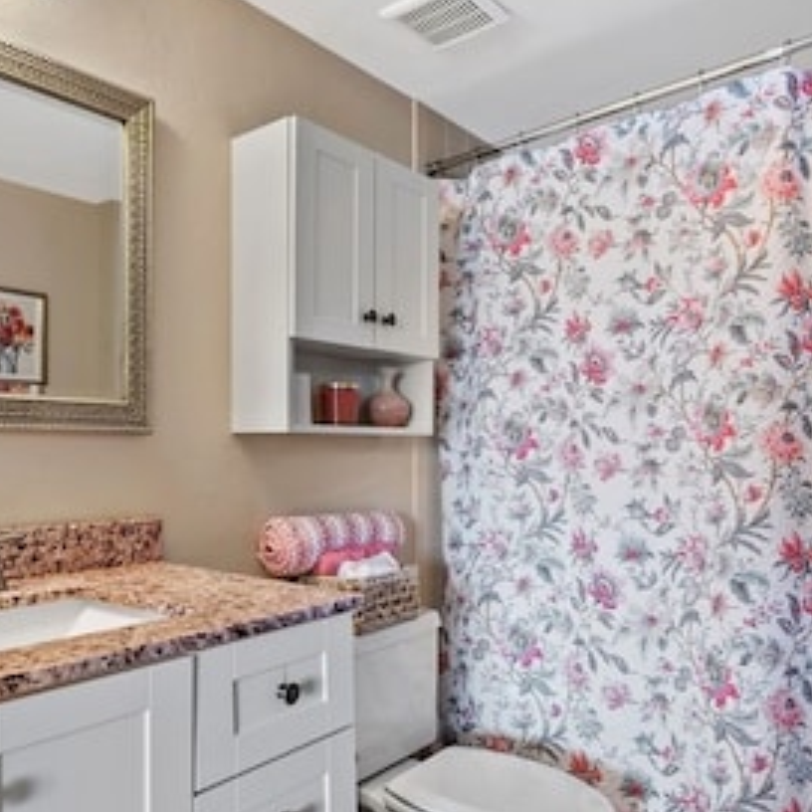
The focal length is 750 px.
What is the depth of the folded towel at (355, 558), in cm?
188.9
